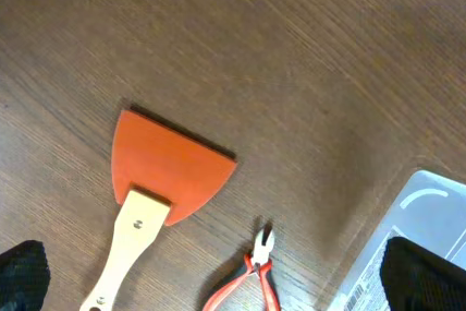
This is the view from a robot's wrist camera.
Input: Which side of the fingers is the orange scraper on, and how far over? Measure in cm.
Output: For the orange scraper: 3.6 cm left.
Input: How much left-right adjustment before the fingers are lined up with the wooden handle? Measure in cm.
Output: Close to 5.8 cm left.
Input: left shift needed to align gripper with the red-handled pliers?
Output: No
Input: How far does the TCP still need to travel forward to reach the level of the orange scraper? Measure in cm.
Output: The orange scraper: 16.4 cm.
